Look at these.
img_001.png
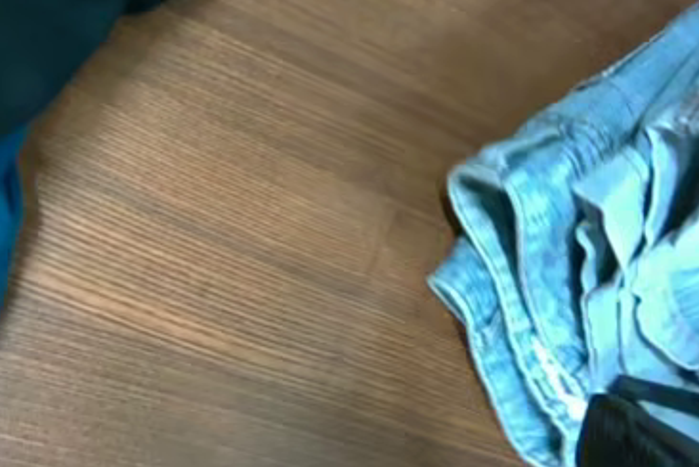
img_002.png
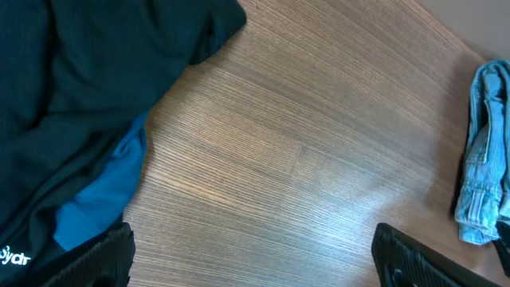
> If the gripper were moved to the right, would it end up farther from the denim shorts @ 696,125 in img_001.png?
No.
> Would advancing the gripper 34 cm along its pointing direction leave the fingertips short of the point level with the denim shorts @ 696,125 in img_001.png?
No.
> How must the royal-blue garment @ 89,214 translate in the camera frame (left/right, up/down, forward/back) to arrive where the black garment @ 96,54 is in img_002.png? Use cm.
2.3 right, 11.9 up, 2.7 back
